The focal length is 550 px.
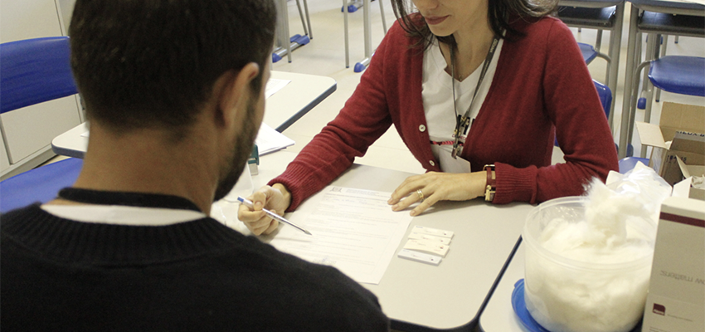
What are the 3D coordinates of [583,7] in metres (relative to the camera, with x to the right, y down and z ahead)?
(1.17, -0.81, 2.78)

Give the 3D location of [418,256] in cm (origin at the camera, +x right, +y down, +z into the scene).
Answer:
(12, 17, 102)

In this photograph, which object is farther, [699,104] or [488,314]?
[699,104]

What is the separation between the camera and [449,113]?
138 centimetres

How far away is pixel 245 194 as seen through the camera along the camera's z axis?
1245 mm

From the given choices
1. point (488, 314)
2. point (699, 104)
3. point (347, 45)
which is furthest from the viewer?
point (347, 45)

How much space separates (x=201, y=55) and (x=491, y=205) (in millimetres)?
843

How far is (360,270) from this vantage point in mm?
992

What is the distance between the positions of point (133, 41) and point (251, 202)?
65 centimetres

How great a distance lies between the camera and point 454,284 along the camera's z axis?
95 centimetres

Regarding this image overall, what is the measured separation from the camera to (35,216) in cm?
50

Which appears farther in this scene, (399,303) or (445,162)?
(445,162)

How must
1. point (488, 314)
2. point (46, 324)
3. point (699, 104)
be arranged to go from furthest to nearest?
point (699, 104) → point (488, 314) → point (46, 324)

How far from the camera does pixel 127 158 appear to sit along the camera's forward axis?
20.1 inches

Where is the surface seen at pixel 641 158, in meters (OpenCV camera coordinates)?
(0.97, -0.02, 1.85)

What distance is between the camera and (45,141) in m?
2.95

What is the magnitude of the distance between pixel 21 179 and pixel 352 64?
3039mm

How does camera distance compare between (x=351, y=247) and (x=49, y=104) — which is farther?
(x=49, y=104)

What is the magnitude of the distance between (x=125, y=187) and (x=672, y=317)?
2.25 ft

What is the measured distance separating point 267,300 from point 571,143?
0.95 m

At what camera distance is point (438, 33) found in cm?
129

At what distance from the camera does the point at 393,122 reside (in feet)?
4.99

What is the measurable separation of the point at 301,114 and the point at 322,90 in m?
0.21
